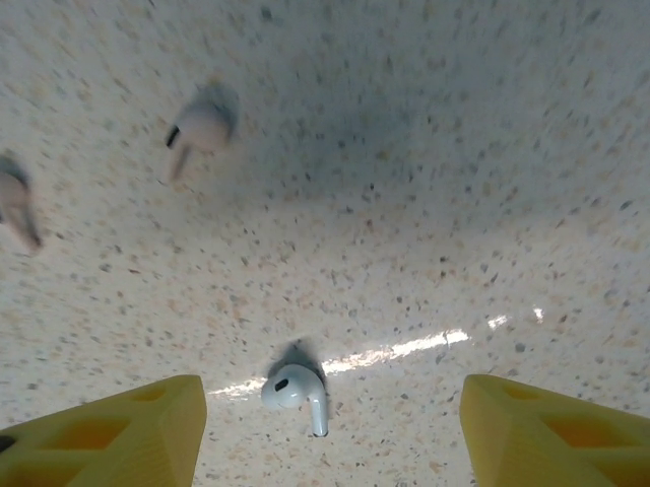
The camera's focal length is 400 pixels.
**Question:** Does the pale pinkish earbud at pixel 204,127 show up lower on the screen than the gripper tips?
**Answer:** no

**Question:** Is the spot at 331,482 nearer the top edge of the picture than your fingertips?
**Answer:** no

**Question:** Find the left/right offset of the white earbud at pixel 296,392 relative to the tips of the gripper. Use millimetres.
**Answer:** 12 millimetres to the left

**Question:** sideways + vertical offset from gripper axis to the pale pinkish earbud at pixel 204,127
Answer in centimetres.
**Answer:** 4.1 centimetres to the left; 5.1 centimetres up

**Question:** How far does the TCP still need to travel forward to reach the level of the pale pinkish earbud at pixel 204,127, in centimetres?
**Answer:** 6.3 centimetres

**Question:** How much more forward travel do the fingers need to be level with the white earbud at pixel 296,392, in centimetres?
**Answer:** 3.7 centimetres

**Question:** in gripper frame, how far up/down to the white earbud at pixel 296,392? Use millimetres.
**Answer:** 37 millimetres down

